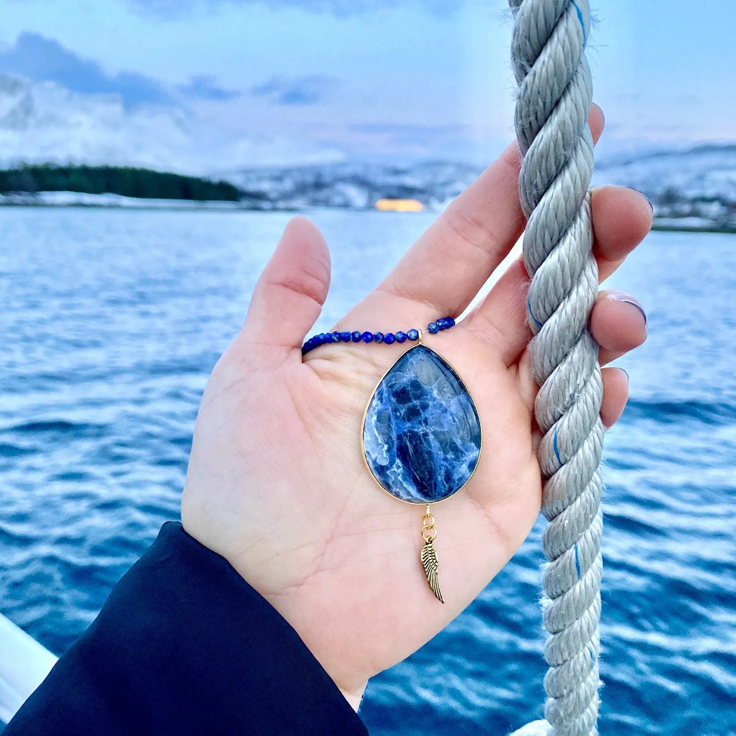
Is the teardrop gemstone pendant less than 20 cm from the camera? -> No
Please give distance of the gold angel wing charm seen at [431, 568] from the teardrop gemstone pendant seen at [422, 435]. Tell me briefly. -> About 3.6 cm.
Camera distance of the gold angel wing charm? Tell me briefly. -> Roughly 27.8 cm from the viewpoint.
